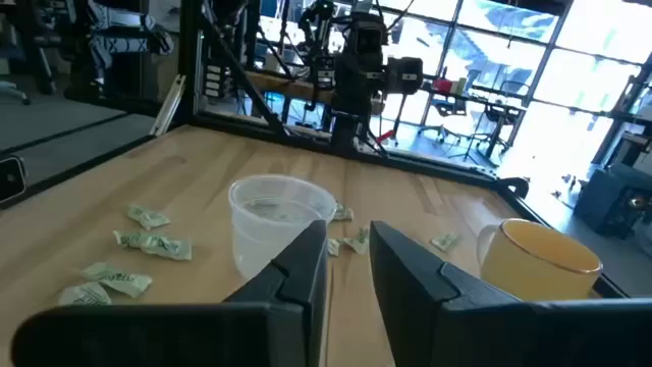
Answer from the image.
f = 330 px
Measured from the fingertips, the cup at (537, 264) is 0.248 m away.
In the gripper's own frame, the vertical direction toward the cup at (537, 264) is down.
